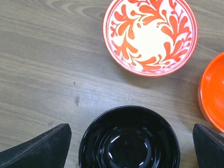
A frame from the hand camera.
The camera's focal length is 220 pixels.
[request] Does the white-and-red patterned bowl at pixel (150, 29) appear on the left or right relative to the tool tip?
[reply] Right.
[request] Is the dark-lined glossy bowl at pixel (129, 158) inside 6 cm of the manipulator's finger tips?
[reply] No.
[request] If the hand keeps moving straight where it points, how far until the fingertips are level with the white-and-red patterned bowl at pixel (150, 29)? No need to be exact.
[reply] 19 cm.
